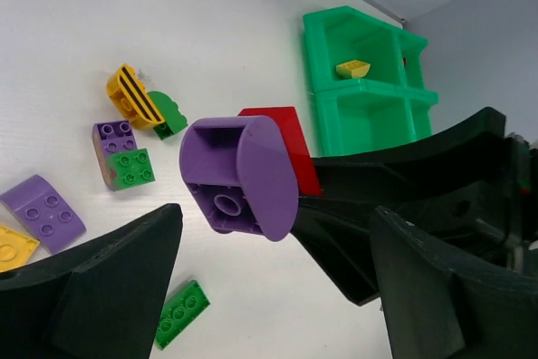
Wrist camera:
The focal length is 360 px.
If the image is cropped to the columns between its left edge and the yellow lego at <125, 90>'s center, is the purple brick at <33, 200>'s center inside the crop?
yes

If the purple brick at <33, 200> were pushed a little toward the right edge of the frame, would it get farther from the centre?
no

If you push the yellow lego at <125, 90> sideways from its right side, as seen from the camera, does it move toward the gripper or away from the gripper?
away from the gripper

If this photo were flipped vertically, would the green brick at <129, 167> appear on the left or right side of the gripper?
left

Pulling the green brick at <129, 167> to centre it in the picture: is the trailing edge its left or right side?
left

